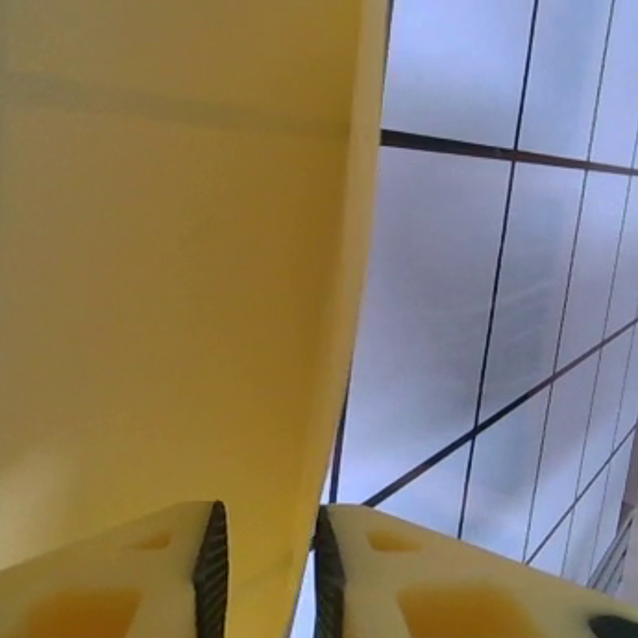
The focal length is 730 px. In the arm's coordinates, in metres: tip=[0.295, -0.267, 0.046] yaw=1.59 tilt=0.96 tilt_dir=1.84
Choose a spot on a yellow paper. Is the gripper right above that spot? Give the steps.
Yellow paper: at (156, 97)
Where the gripper would land: (81, 452)
Error right in the picture: about 0.018 m
Error up in the picture: about 0.055 m
Picture right, in the arm's axes = (cos(yaw), sin(yaw)) = (cos(1.59), sin(1.59)) = (-0.019, 1.000)
Picture up, in the arm's axes = (-sin(yaw), cos(yaw)) = (-1.000, -0.019)
Move = error right * picture right + error up * picture up = 0.018 * (-0.019, 1.000) + 0.055 * (-1.000, -0.019) = (-0.055, 0.017) m
Goal = tip + move = (0.295, -0.267) + (-0.055, 0.017) = (0.240, -0.250) m
Length of the move = sqrt((-0.055)^2 + 0.017^2) = 0.058 m
Lined up (within 0.02 m)? 0.058 >= 0.02, so no
